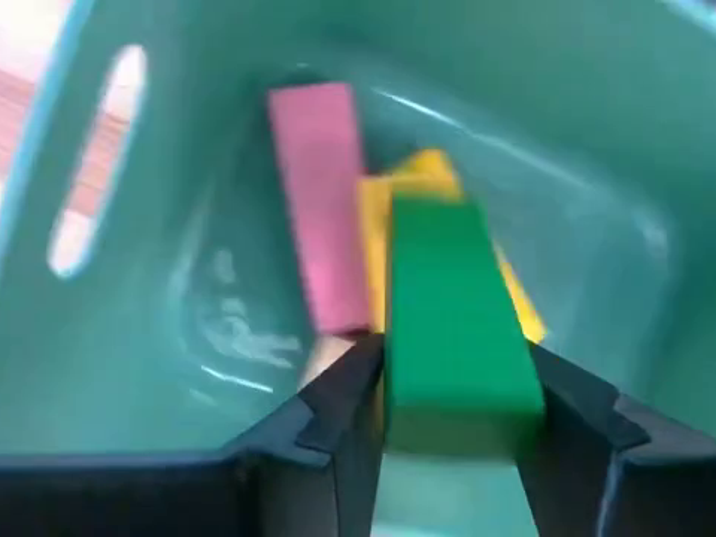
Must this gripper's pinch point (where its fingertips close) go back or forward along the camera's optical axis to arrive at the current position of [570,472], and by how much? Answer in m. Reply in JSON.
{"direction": "back", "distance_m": 0.039}

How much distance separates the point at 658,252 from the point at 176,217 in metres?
0.175

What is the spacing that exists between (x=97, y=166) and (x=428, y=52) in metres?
0.106

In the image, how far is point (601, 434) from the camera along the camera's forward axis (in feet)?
0.196

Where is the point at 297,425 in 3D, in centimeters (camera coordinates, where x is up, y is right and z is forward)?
(-2.1, -0.8, 6.6)

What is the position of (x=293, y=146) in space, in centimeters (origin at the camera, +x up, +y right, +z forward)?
(3.5, -1.8, 14.4)

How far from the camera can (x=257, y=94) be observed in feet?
0.505

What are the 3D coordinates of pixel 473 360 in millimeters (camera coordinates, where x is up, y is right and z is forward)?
(-16, 20, 82)

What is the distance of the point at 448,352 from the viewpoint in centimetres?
8.4

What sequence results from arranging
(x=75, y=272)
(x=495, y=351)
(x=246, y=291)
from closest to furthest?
(x=495, y=351) < (x=75, y=272) < (x=246, y=291)

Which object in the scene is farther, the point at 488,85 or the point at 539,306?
the point at 539,306

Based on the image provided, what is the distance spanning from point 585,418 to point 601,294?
0.133 metres

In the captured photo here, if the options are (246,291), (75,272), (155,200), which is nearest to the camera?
(75,272)

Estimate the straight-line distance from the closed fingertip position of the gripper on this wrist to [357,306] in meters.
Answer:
0.046

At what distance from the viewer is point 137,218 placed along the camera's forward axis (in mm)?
125

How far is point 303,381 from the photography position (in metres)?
0.166

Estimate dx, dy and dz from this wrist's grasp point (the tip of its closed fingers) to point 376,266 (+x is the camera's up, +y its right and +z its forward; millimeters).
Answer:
(19, -15, 27)

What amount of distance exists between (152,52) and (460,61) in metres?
0.085

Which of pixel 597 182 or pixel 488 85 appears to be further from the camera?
pixel 597 182

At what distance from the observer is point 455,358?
0.082 metres

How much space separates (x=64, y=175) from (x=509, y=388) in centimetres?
8.3

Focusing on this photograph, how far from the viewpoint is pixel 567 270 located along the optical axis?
17.7 centimetres

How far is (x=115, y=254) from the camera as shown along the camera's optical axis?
120 millimetres

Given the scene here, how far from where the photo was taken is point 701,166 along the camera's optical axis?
14.3 cm

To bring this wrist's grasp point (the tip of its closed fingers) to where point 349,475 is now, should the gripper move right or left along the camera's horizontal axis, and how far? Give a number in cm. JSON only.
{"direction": "left", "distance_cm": 2.2}

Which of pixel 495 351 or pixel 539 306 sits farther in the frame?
pixel 539 306

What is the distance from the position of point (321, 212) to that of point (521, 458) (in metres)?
0.090
